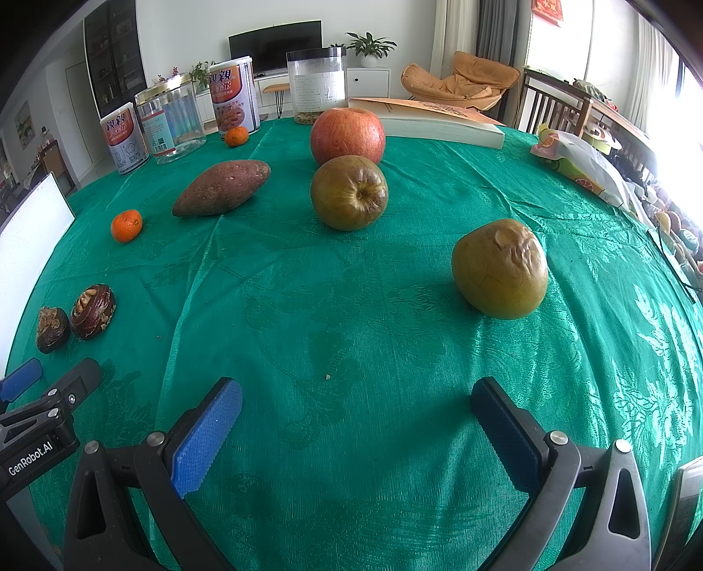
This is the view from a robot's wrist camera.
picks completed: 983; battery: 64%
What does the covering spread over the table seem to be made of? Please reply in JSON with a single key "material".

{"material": "fabric"}

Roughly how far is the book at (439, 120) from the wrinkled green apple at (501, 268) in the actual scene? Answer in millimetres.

About 261 mm.

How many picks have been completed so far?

983 picks

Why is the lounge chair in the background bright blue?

It isn't blue; it's tan.

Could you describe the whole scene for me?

A gripper reaches over a table holding assorted fruit, a sweet potato, and several cans and jars. Behind it is a bright living room with a television, potted plants and a lounge chair.

